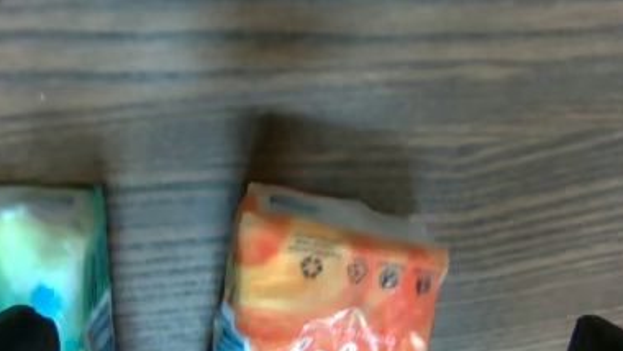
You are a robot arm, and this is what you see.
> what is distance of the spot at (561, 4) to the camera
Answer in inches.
It's 5.3 in away.
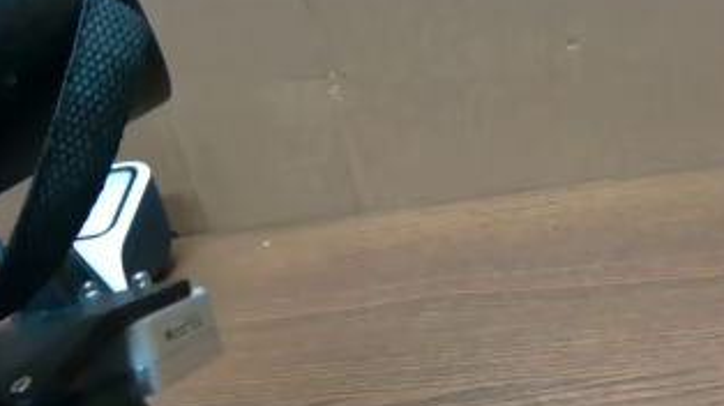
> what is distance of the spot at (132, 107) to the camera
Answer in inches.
It's 5.8 in away.
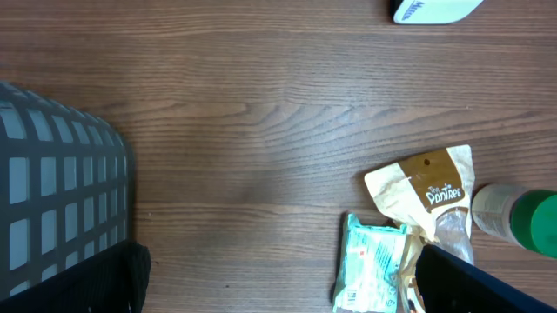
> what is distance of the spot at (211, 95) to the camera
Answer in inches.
It's 13.5 in away.
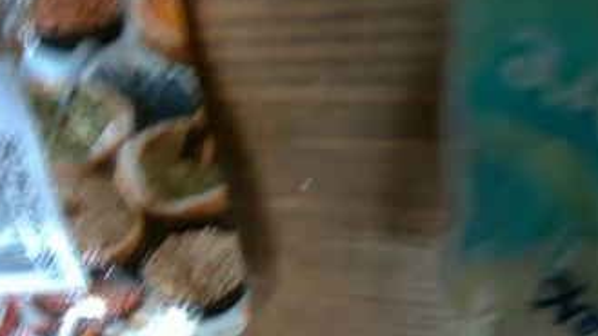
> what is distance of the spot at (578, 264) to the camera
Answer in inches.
It's 2.6 in away.
